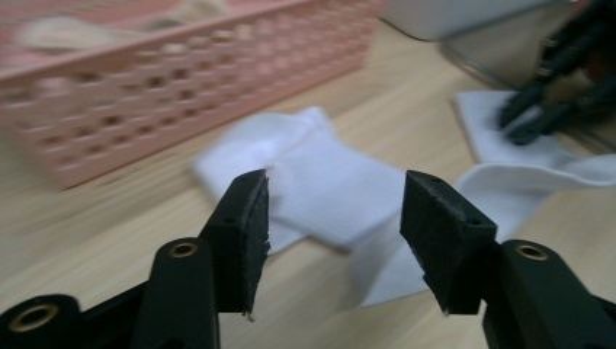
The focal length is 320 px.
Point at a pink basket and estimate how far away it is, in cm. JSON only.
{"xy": [100, 105], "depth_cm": 17.0}
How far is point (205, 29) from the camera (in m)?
0.175
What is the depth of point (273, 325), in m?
0.159
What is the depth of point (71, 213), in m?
0.185
